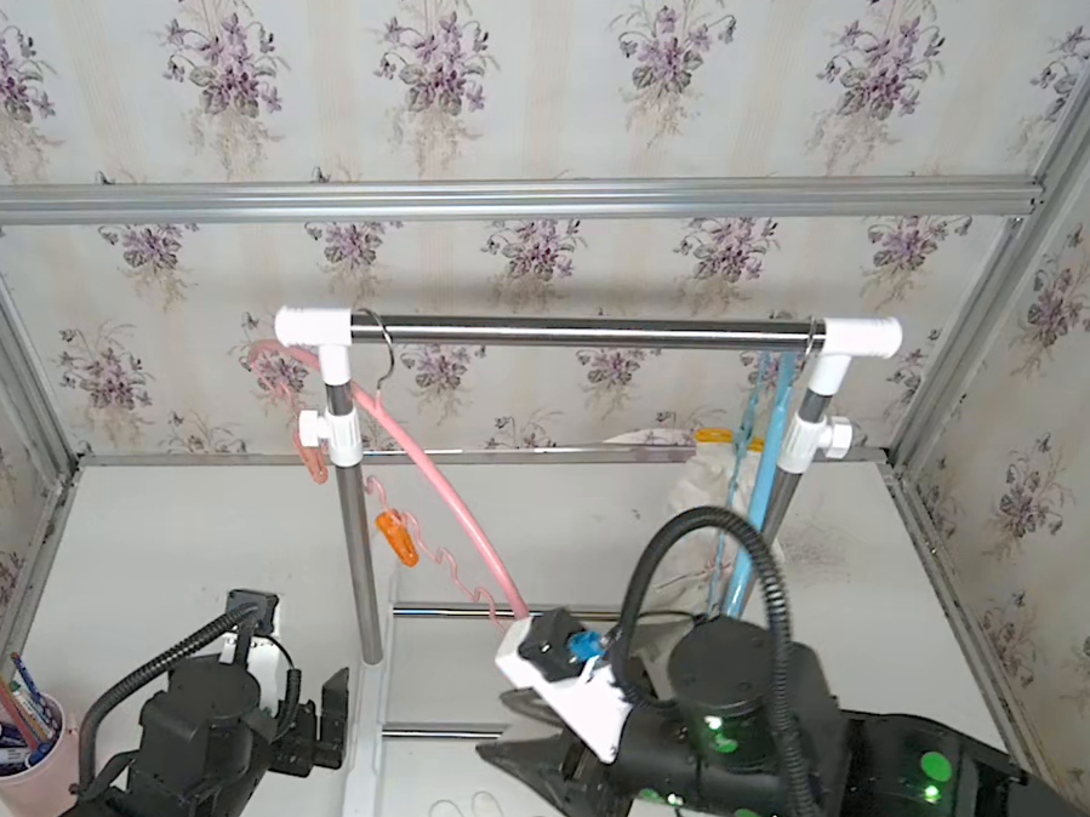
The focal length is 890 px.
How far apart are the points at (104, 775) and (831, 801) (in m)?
0.43
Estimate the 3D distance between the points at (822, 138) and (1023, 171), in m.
0.23
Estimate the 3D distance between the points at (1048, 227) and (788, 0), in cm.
40.0
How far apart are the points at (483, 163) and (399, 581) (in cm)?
48.4
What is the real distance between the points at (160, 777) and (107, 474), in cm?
80.9
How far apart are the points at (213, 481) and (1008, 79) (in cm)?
104.9
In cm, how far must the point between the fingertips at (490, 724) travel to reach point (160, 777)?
21.2
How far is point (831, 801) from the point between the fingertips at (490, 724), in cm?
22.4
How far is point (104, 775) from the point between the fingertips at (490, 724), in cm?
25.0
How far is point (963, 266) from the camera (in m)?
1.06
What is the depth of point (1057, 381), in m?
1.00
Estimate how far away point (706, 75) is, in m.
0.91
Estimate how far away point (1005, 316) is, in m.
1.07
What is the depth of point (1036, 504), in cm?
103.1
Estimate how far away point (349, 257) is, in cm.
106.2
